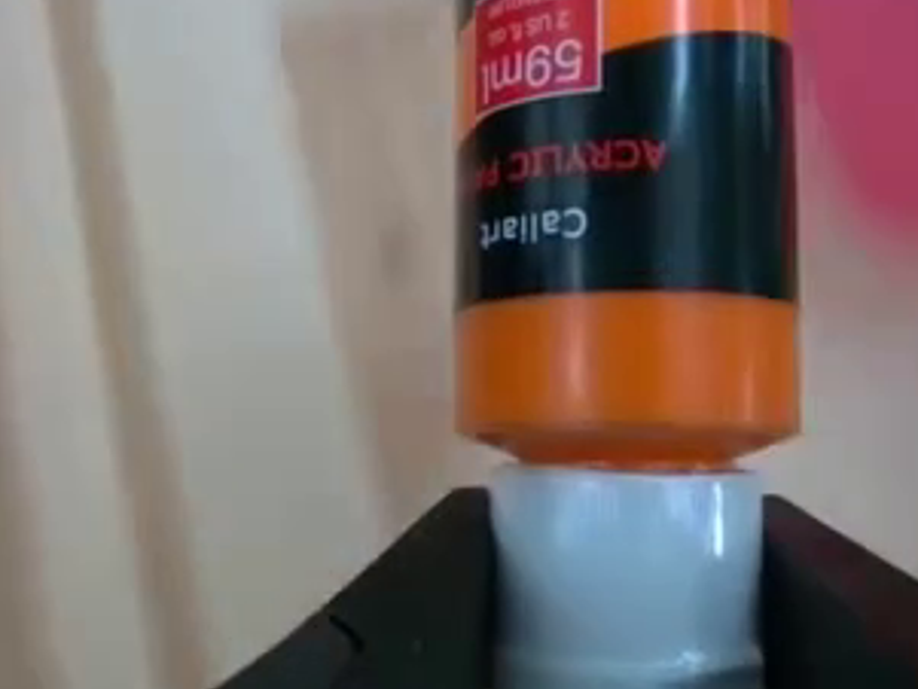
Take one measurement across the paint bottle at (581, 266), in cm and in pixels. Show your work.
Actual span ≈ 3.0 cm
Edge pixels: (459, 266), (794, 266)
Apparent span = 794 - 459 = 335 px
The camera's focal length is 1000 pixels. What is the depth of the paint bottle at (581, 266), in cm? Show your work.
Distance = focal length * actual span / apparent span = 1000 * 3.0 / 335 = 9.0 cm
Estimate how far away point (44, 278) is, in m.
0.18
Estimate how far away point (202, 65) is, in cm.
20.4
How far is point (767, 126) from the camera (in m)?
0.09
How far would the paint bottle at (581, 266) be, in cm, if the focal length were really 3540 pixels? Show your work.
Distance = focal length * actual span / apparent span = 3540 * 3.0 / 335 = 31.7 cm
